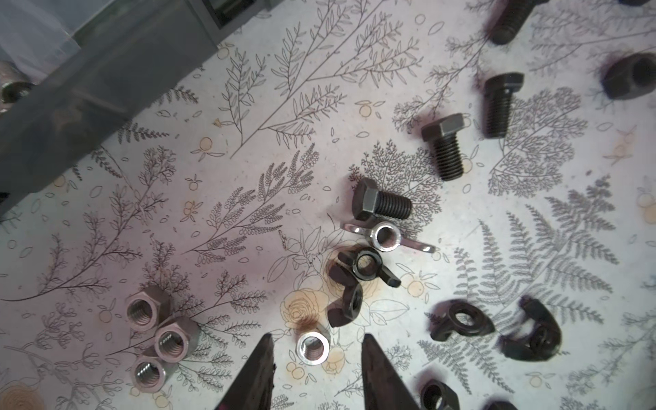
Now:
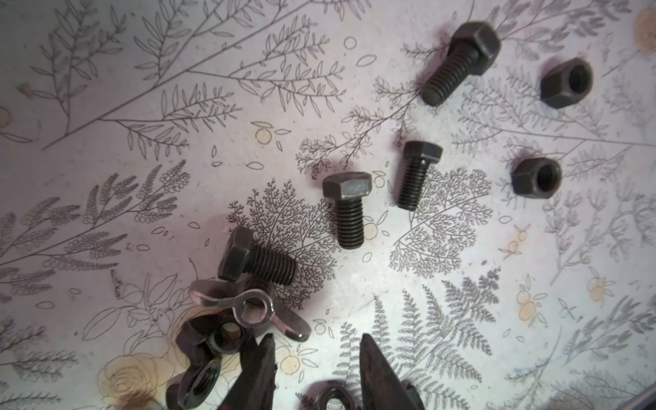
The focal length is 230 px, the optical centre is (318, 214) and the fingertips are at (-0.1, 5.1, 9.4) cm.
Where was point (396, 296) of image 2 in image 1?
[501, 218]
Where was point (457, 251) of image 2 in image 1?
[556, 167]
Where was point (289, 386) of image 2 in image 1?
[418, 307]
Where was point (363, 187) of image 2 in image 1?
[459, 122]
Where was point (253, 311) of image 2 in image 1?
[384, 242]
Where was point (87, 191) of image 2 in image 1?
[258, 178]
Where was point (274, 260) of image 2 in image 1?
[394, 200]
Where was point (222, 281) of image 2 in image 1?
[358, 221]
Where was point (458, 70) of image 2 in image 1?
[524, 4]
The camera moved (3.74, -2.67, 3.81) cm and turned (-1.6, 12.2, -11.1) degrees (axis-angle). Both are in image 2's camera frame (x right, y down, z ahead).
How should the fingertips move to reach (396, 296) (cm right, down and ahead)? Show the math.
Match in image 1: (501, 218)
Lens distortion: small, but non-square pixels can throw off triangulation
Depth by eye: about 13.4 cm
Right of the camera: about 4.5 cm
Down from the camera: about 4.4 cm
Offset = (right, down, depth) - fingertips = (4.5, 4.4, 13.4) - (-0.1, 5.1, 9.4) = (4.6, -0.7, 4.0) cm
Between the fingers? no
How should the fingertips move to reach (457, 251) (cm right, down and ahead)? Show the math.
Match in image 1: (556, 167)
Lens distortion: small, but non-square pixels can throw off triangulation
Depth by eye: about 13.8 cm
Right of the camera = (x - centre x) * depth / focal length = (457 - 318) * 13.8 / 230 = 8.3 cm
Down from the camera = (y - centre y) * depth / focal length = (251 - 214) * 13.8 / 230 = 2.2 cm
Offset = (right, down, depth) - fingertips = (8.3, 2.2, 13.8) - (-0.1, 5.1, 9.4) = (8.4, -2.9, 4.4) cm
Between the fingers? no
